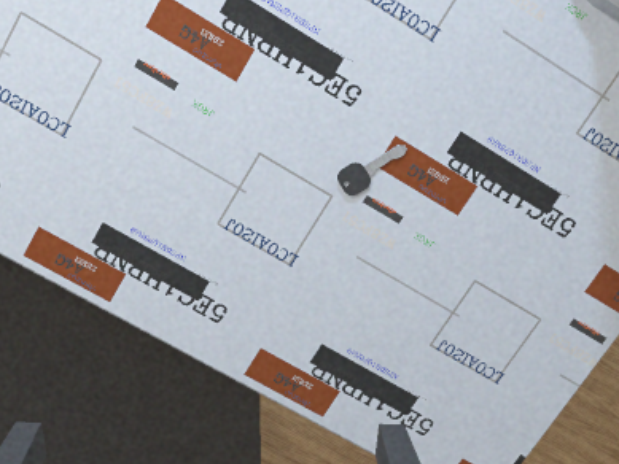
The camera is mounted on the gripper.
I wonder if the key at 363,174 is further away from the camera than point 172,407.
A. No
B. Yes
A
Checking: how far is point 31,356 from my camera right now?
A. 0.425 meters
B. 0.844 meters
B
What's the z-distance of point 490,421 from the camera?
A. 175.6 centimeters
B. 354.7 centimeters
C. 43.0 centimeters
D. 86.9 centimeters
C
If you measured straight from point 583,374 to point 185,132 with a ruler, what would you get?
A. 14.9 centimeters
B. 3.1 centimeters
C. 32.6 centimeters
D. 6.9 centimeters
C
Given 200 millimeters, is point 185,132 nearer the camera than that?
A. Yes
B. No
B
